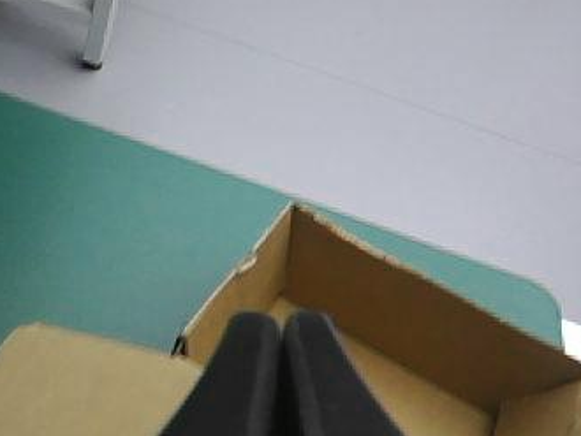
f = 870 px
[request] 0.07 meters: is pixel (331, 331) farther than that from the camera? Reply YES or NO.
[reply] YES.
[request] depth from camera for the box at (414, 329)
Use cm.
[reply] Estimated at 74.8 centimeters.
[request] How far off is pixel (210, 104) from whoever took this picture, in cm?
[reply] 207.3 centimeters or so.
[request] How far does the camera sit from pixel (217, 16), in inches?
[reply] About 94.5 inches from the camera.
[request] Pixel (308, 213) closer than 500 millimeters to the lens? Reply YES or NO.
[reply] NO.
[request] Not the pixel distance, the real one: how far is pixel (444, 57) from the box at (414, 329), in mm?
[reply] approx 2017 millimeters
